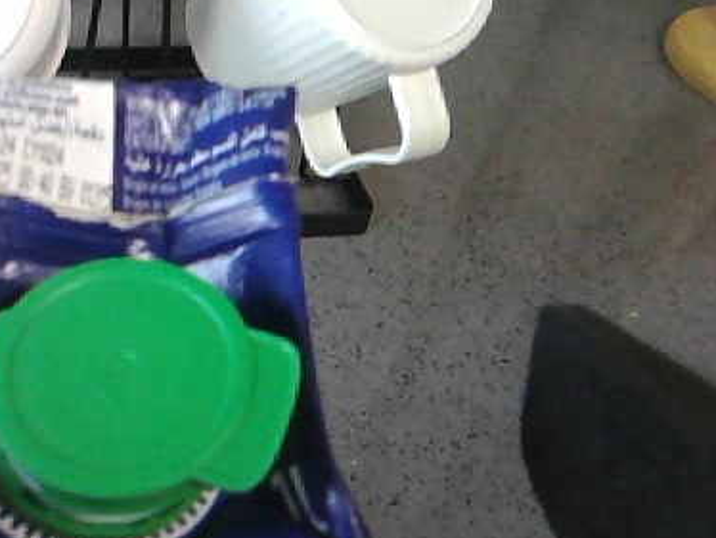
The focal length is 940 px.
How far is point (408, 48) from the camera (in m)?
0.300
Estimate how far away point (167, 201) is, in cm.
13.3
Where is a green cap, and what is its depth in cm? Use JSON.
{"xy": [133, 395], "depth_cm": 10.4}
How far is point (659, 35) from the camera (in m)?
0.603
